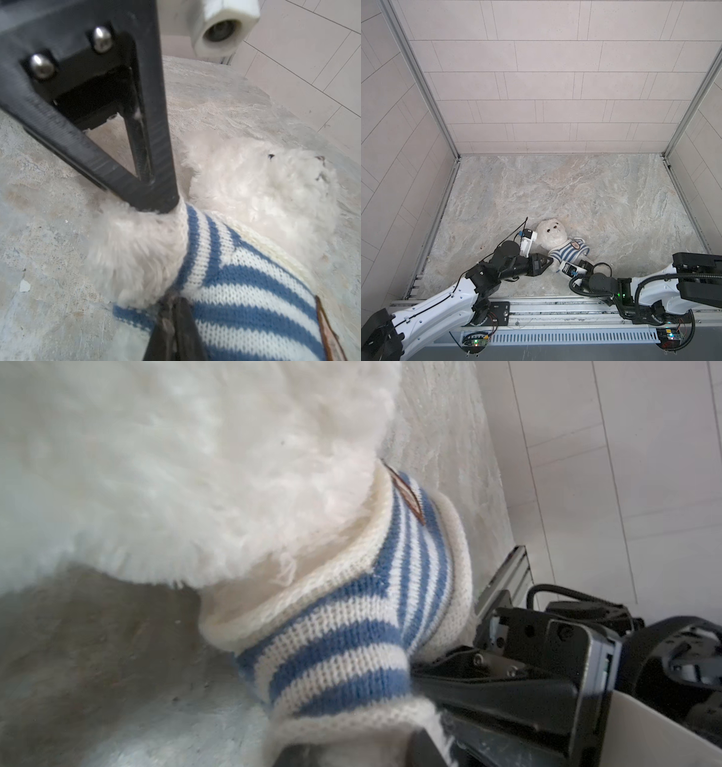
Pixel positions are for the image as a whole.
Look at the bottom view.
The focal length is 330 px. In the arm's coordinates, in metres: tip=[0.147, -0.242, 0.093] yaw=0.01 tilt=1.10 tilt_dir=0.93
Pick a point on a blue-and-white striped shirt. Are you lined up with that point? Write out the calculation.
Blue-and-white striped shirt: at (350, 650)
Where the gripper would land if lowered straight down: (354, 748)
Gap right in the picture ~ -0.009 m
Gap up in the picture ~ 0.024 m
Picture right, in the arm's axes = (cos(yaw), sin(yaw)) = (cos(0.01), sin(0.01)) = (1.000, 0.010)
Picture up, in the arm's axes = (-sin(yaw), cos(yaw)) = (-0.010, 1.000)
Move = gap right * picture right + gap up * picture up = -0.009 * (1.000, 0.010) + 0.024 * (-0.010, 1.000) = (-0.009, 0.024) m
Goal = tip + move = (0.147, -0.242) + (-0.009, 0.024) = (0.138, -0.218) m
Distance to move = sqrt((-0.009)**2 + 0.024**2) = 0.026 m
Lined up (within 0.02 m)? 0.026 >= 0.02, so no
